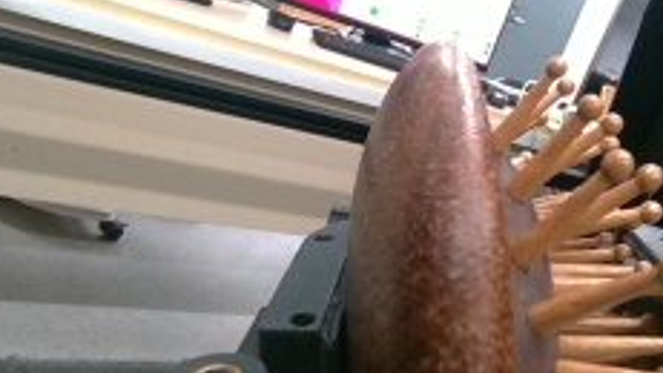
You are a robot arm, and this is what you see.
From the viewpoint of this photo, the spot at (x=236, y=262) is 1.98 metres away.
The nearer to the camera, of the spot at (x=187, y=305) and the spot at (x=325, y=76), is the spot at (x=325, y=76).
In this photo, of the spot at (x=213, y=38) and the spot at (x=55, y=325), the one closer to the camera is the spot at (x=213, y=38).
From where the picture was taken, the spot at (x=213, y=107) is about 0.99 metres away.
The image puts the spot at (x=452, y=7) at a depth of 1.70 metres.
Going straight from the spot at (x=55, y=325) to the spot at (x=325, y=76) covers 0.83 metres.
